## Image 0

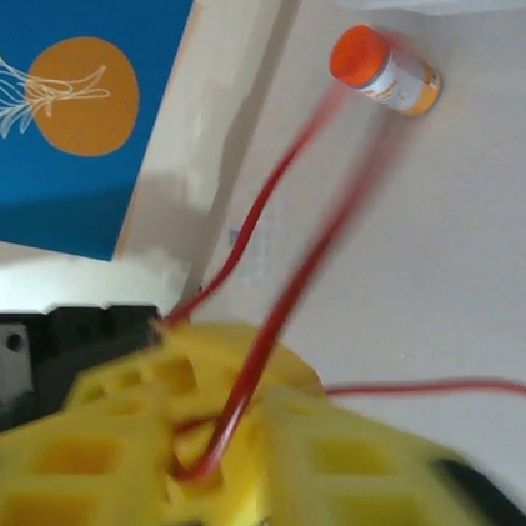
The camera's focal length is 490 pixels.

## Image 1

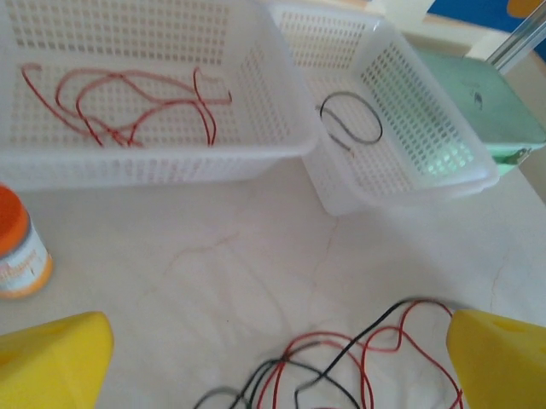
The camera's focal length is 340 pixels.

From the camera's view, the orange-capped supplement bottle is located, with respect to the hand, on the left.
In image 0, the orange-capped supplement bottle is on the right.
